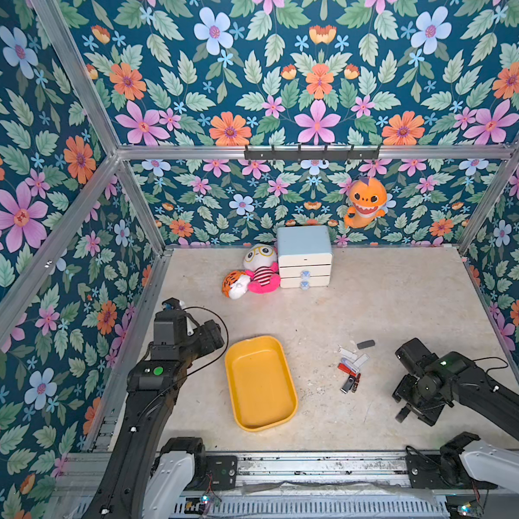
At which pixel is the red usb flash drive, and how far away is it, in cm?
(344, 367), 92.1 cm
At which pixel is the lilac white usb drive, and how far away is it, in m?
(363, 358), 0.934 m
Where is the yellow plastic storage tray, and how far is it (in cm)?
(263, 395), 88.0 cm
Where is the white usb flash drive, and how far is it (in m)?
(344, 353), 0.947 m
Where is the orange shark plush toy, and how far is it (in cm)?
(368, 195), 98.2 cm
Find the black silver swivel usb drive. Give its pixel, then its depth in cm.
(351, 383), 88.5 cm
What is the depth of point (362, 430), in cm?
81.9
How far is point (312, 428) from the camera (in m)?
0.822
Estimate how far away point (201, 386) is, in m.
0.886
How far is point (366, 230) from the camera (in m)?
1.213
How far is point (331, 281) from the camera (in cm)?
109.3
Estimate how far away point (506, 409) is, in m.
0.499
